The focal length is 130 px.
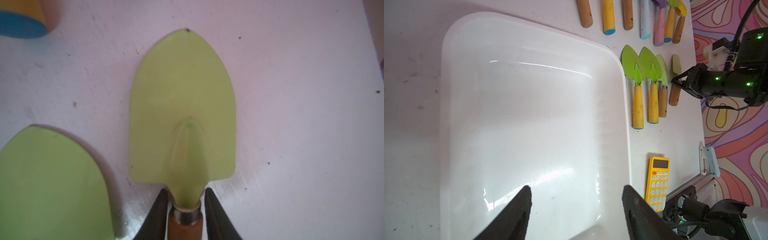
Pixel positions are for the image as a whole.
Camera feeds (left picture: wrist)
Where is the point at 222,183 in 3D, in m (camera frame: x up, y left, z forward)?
(-0.046, -0.029, 0.104)

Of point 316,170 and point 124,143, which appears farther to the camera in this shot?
point 316,170

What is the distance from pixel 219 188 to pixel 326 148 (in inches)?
4.03

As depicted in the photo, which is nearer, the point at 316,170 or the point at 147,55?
the point at 147,55

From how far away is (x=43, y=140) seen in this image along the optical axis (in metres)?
0.081

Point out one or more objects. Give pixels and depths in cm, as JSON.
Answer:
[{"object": "shovel", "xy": [183, 108], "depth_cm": 9.0}]

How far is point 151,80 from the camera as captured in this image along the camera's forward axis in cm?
8.7

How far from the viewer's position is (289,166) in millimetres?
113

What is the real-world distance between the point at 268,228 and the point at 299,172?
0.169 ft

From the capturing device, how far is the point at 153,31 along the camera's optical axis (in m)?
0.090

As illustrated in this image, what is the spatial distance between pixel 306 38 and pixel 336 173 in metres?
0.114

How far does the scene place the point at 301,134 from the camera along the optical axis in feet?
0.369

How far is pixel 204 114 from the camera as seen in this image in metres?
0.094

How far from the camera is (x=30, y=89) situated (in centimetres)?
8.0

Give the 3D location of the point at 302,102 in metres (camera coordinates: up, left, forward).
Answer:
(0.013, -0.097, 0.111)

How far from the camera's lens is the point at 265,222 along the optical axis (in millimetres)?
112

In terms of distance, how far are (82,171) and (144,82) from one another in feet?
0.218
